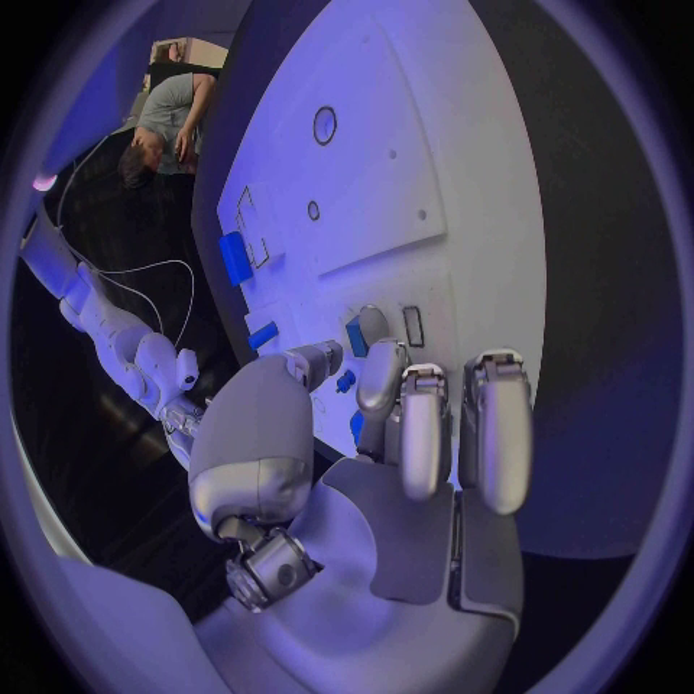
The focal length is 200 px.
Estimate the camera's range to point (x=268, y=151).
Answer:
I'd say 14.5 cm.
Point (x=311, y=259) farther than point (x=404, y=166) by?
Answer:
by 7.6 cm
Work out how far the small blue peg @ (x=346, y=380) is from the camera's viewpoint.
Answer:
Roughly 19.2 cm from the viewpoint.
Given point (x=260, y=237) and point (x=288, y=153), return the one farther from the camera.
Answer:
Point (x=260, y=237) is further away.
Distance of point (x=437, y=161) from the lens?
Answer:
It's roughly 7.9 cm from the lens.
How far off is point (x=356, y=294) from whoever took this picture?
Answer:
Somewhere near 14.7 cm.
The small blue peg @ (x=346, y=380) from point (x=268, y=151), distance?
Answer:
Approximately 20.1 cm.
How distant is point (x=311, y=259) from point (x=356, y=294)?
Answer:
Around 5.0 cm, point to point.
